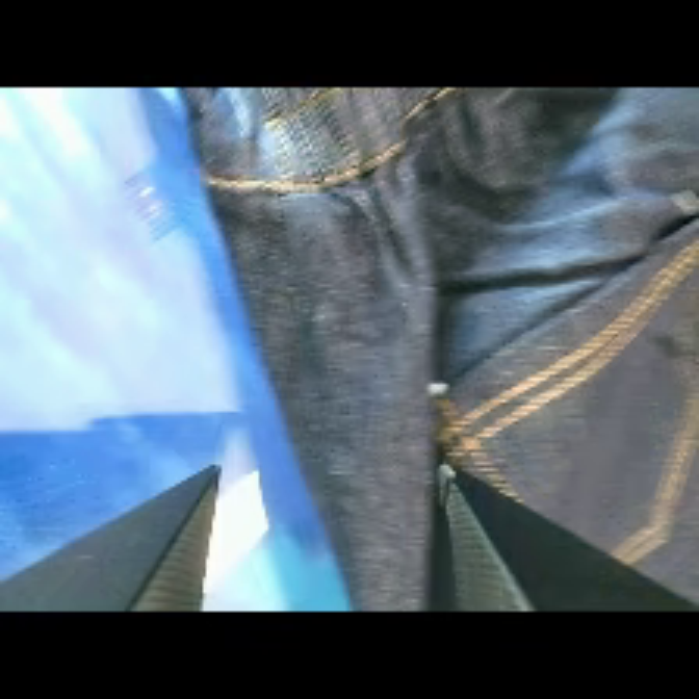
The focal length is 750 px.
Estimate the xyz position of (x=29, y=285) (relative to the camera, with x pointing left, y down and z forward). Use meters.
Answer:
(0.062, -0.016, 0.156)

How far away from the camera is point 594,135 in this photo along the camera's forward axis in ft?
0.743

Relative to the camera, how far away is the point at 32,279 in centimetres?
15.7

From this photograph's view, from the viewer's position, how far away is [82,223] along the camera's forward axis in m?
0.161

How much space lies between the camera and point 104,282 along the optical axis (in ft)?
0.536

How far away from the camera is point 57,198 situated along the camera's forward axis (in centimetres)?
15.9

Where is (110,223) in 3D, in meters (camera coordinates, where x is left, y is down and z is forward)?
(0.047, -0.030, 0.164)

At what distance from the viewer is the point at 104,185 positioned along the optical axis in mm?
163

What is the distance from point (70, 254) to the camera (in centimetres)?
16.0

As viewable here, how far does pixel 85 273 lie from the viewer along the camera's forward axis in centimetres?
16.1

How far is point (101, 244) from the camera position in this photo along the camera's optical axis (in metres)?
0.163

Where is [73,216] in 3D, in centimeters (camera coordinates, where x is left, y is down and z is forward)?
(5.4, -3.1, 16.0)
